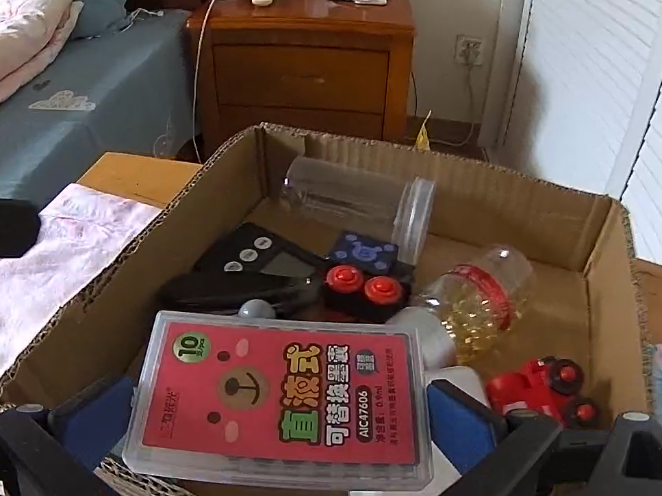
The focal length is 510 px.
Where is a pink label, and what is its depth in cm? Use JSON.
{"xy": [234, 389], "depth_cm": 13.5}
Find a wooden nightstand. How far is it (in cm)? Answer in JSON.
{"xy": [310, 62], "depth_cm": 100.5}
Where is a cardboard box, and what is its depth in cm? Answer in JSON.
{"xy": [584, 312], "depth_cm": 27.8}
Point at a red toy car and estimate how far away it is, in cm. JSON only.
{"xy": [545, 386], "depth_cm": 20.2}
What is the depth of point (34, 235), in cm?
14.7
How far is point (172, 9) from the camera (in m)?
1.09
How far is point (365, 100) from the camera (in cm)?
105.2
